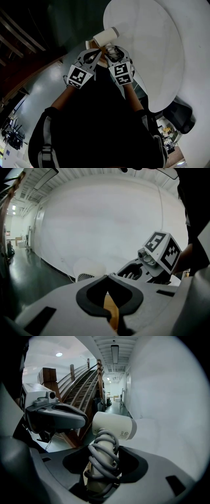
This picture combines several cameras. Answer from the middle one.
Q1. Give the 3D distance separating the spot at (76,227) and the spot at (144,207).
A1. ~122.7 cm

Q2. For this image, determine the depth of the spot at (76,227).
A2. Its depth is about 87.7 cm.

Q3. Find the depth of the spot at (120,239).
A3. Estimated at 78.6 cm.

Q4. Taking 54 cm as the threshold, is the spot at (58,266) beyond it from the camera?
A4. yes

